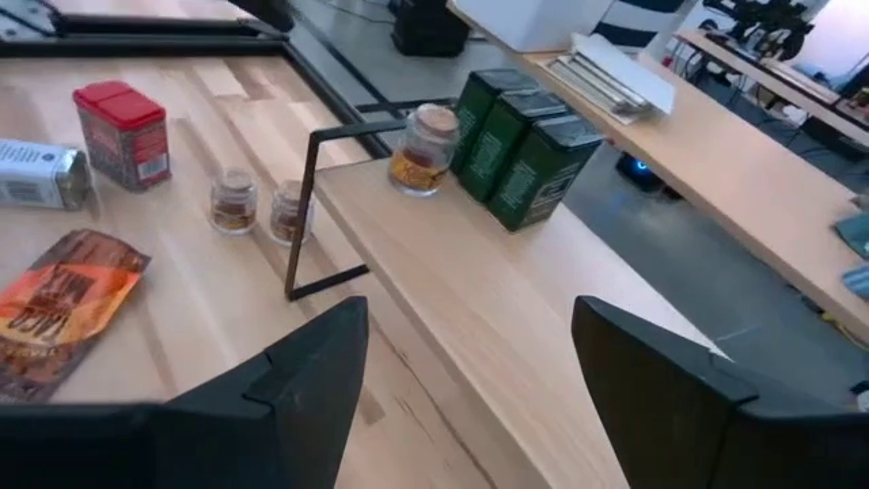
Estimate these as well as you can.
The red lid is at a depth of 15 inches.
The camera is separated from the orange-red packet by 13 inches.
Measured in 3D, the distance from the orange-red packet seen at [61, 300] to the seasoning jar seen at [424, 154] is 11 inches.
